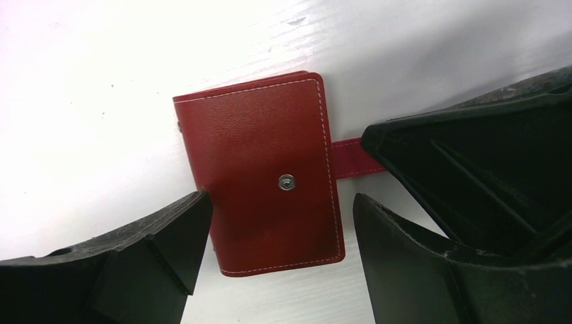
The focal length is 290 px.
The forward offset of the card holder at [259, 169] from the gripper's fingertips along the gripper's pointing direction is 0.5 inches.
Lining my fingers up with the card holder takes a sideways move of 0.4 inches left.
In the gripper's forward direction, the gap from the tips to the metal snap stud measures 0.3 inches.
